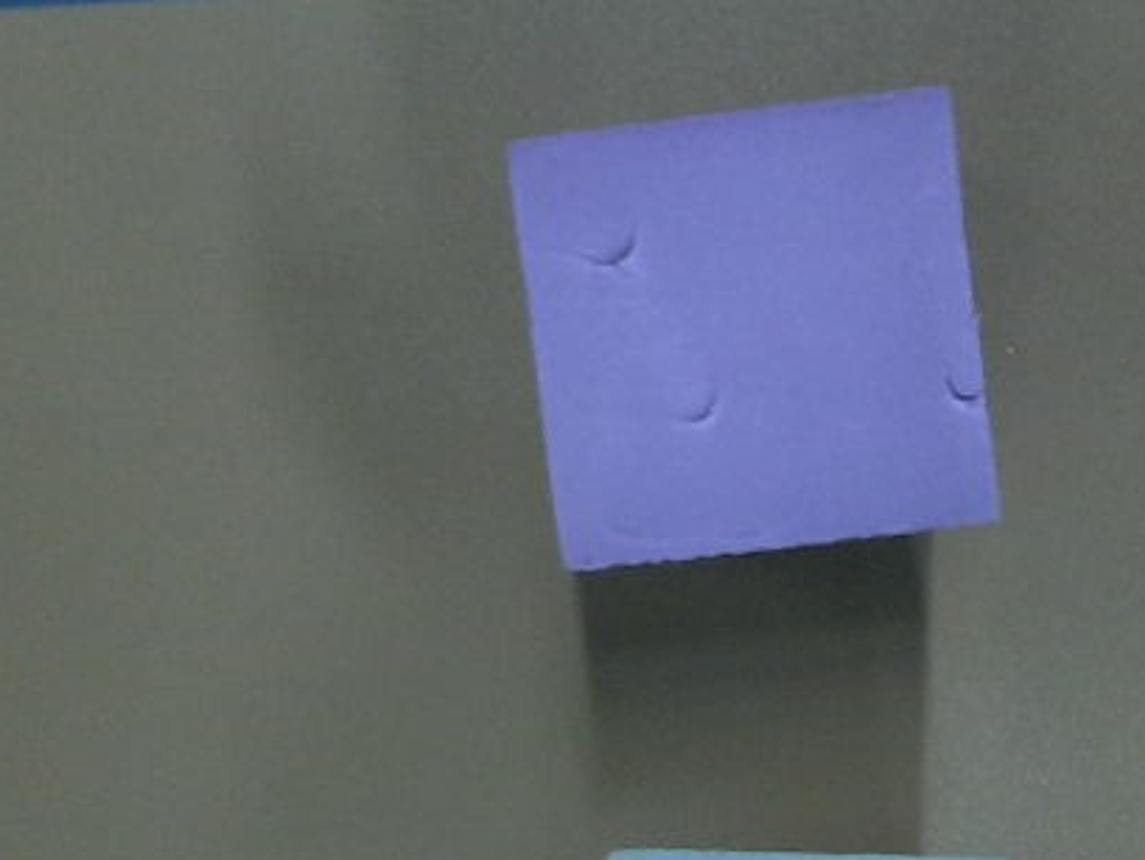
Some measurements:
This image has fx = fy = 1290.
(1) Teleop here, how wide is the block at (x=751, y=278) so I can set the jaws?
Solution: around 6.0 cm
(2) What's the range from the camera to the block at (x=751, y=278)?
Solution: around 17.6 cm
